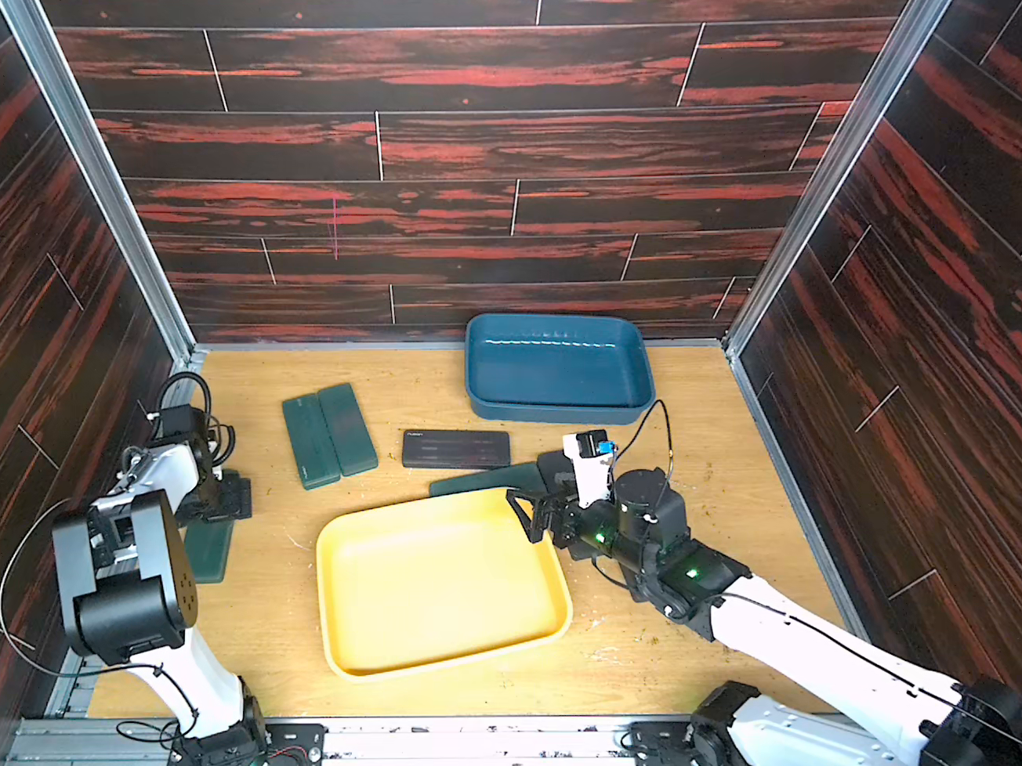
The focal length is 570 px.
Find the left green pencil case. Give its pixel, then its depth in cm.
(313, 445), 104.4 cm
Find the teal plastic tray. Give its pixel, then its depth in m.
(569, 370), 1.212 m
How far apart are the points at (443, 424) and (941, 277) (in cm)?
76.0
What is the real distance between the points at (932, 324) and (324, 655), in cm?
92.1
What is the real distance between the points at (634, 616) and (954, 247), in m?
0.649
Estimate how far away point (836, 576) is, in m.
0.957
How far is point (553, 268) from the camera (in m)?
1.097
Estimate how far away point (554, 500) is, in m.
0.707
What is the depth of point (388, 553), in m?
0.912
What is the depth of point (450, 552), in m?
0.917
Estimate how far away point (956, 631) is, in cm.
73.3
